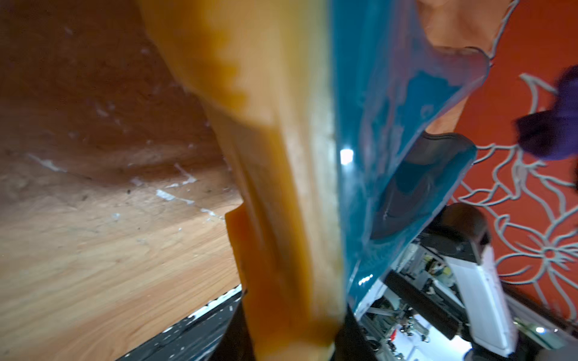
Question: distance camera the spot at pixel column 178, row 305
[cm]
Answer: 15.9 centimetres

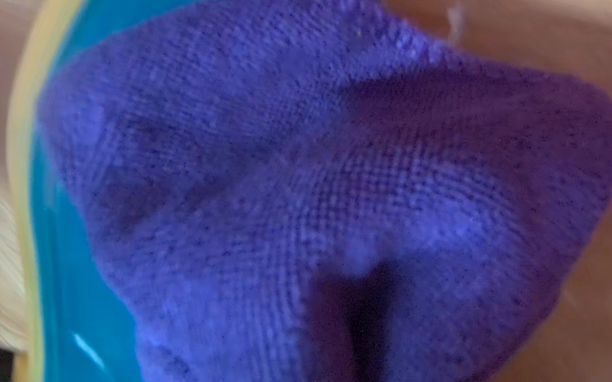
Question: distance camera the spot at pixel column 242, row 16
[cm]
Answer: 7.1 centimetres

